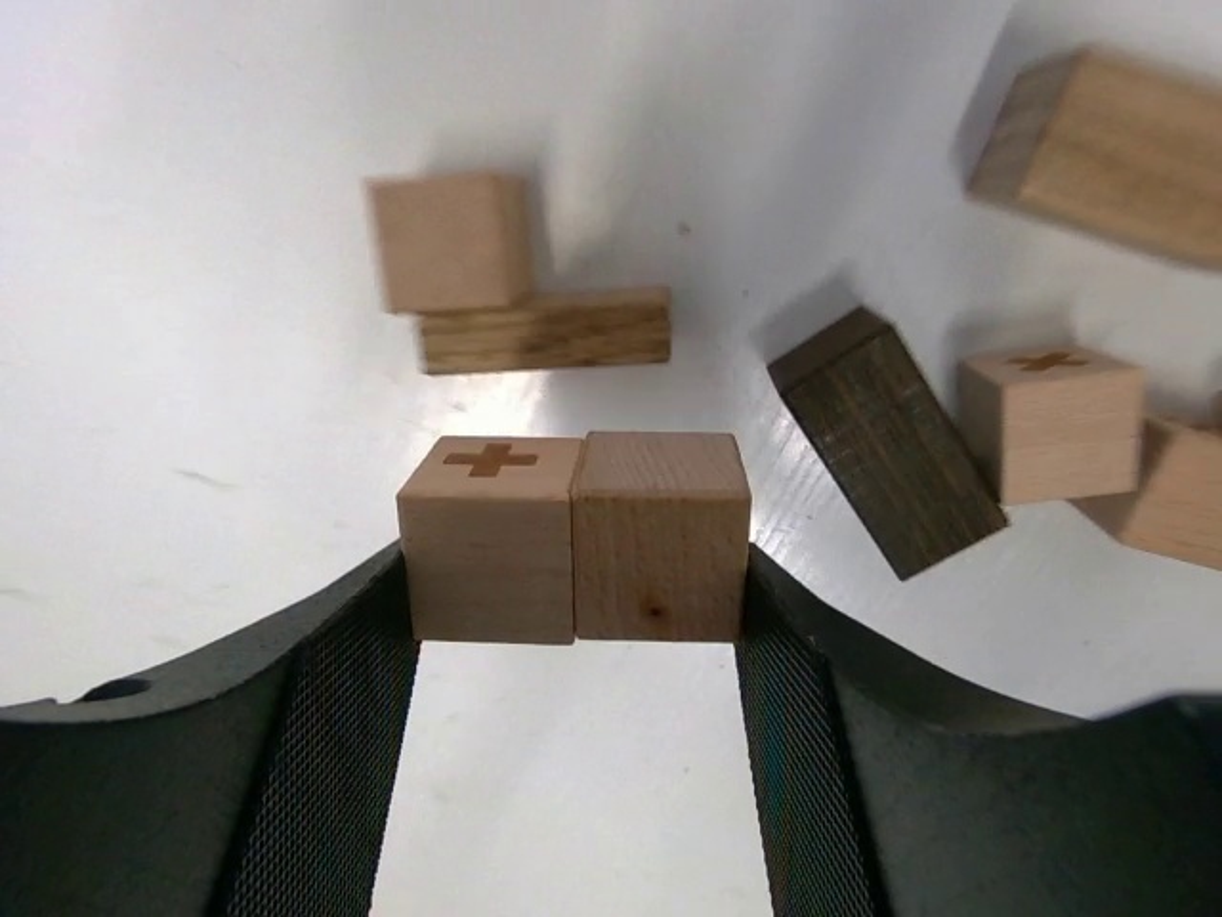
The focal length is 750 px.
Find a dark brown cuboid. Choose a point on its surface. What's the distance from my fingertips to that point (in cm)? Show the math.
Where the fingertips would meet: pixel (578, 552), depth ≈ 14.9 cm
Dark brown cuboid: pixel (854, 390), depth ≈ 17.5 cm
Forward = object depth - fingertip depth = 17.5 - 14.9 = 2.6 cm
Right of the fingertips ≈ 6.4 cm
Down from the fingertips ≈ -3.5 cm
Straight-line distance = sqrt(forward^2 + right^2 + down^2) = sqrt(2.6^2 + 6.4^2 + (-3.5)^2) = 7.7 cm
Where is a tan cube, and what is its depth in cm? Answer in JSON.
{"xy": [1051, 419], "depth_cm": 17.2}
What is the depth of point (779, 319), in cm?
19.9
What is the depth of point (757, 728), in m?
0.122
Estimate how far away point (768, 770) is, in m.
0.114
